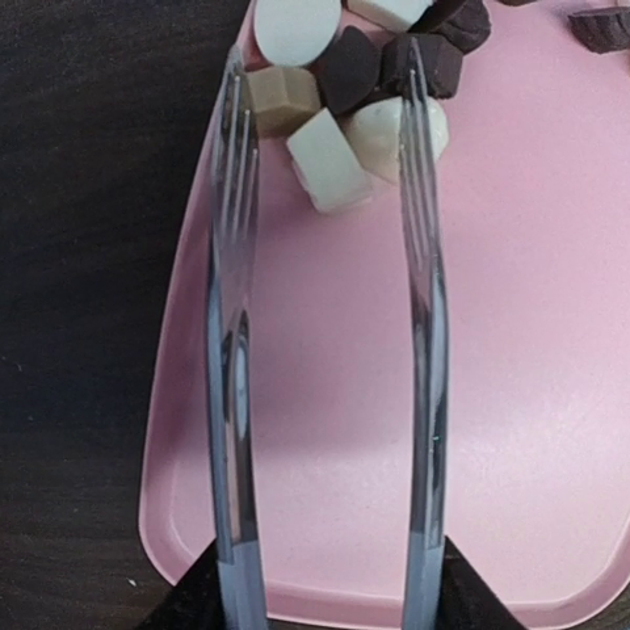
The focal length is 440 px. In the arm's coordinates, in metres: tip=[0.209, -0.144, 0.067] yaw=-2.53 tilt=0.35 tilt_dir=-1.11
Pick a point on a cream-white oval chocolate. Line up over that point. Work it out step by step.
Cream-white oval chocolate: at (293, 29)
Where the gripper would land: (321, 463)
Offset right in the picture ≈ -0.010 m
Offset up in the picture ≈ 0.145 m
Picture right, in the arm's axes = (cos(yaw), sin(yaw)) = (cos(-2.53), sin(-2.53)) = (-0.819, -0.574)
Picture up, in the arm's axes = (-sin(yaw), cos(yaw)) = (0.574, -0.819)
Move = offset right × picture right + offset up × picture up = -0.010 × (-0.819, -0.574) + 0.145 × (0.574, -0.819) = (0.091, -0.113) m
Target = tip + move = (0.209, -0.144) + (0.091, -0.113) = (0.300, -0.257) m
Length of the move = √(0.091² + (-0.113)²) = 0.145 m
Already lined up (within 0.02 m)? 0.145 ≥ 0.02, so no
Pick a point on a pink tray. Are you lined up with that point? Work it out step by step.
Pink tray: at (587, 183)
Where the gripper would land: (321, 463)
Offset right in the picture ≈ 0.102 m
Offset up in the picture ≈ 0.104 m
Picture right, in the arm's axes = (cos(yaw), sin(yaw)) = (cos(-2.53), sin(-2.53)) = (-0.819, -0.574)
Picture up, in the arm's axes = (-sin(yaw), cos(yaw)) = (0.574, -0.819)
Move = offset right × picture right + offset up × picture up = 0.102 × (-0.819, -0.574) + 0.104 × (0.574, -0.819) = (-0.024, -0.144) m
Target = tip + move = (0.209, -0.144) + (-0.024, -0.144) = (0.185, -0.288) m
Length of the move = √((-0.024)² + (-0.144)²) = 0.146 m
Lined up (within 0.02 m)? 0.146 ≥ 0.02, so no
